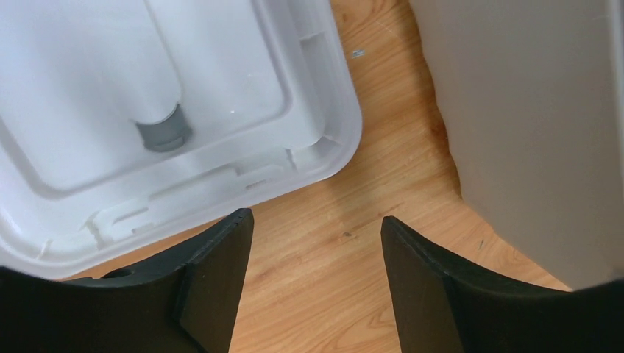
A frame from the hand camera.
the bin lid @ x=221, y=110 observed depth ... 0.186 m
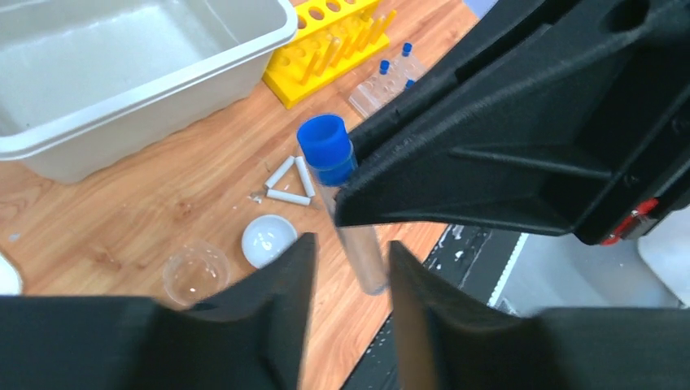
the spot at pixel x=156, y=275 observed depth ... 0.369 m
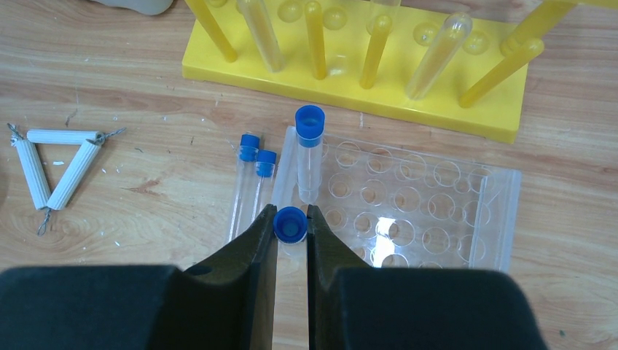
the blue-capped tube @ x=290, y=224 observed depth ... 0.122 m
